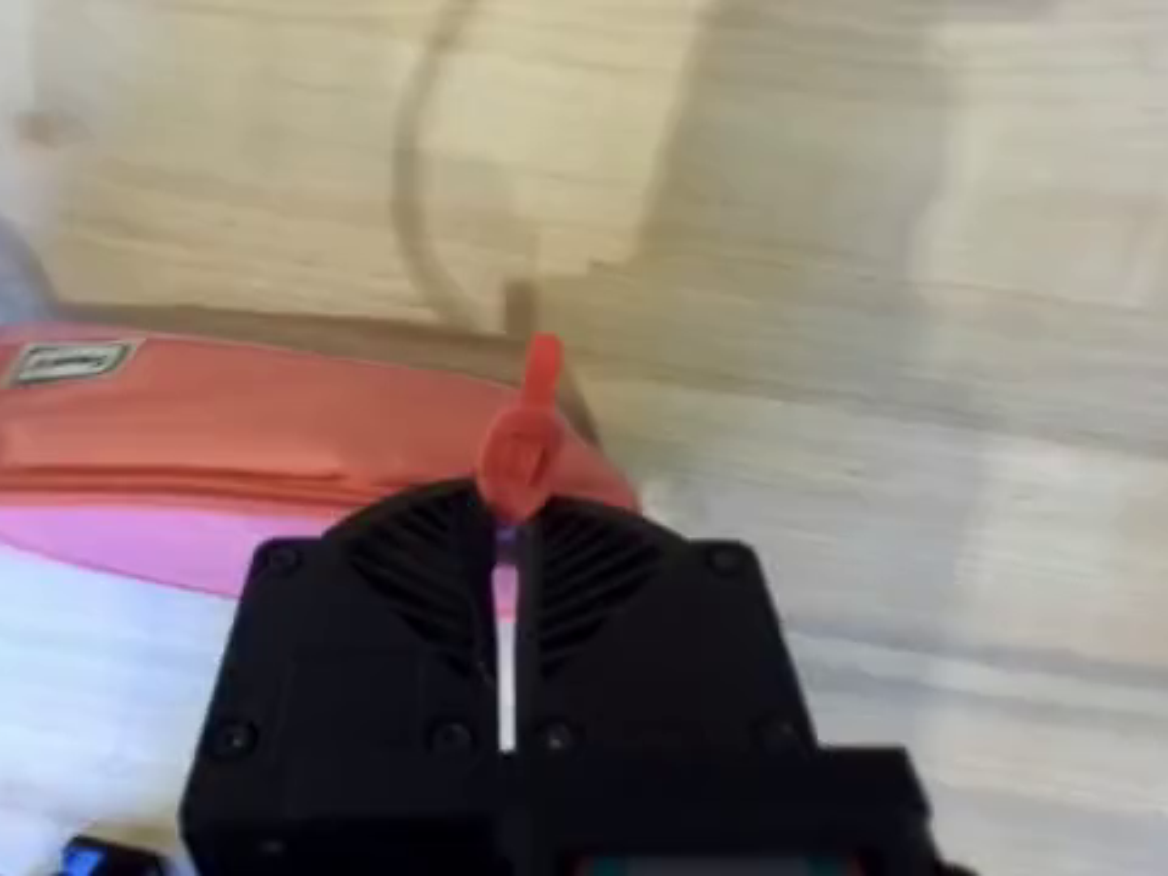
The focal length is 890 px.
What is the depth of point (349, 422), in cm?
22.6
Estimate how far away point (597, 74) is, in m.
0.253
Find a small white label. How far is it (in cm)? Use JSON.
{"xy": [83, 361], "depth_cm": 24.3}
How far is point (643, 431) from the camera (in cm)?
29.9
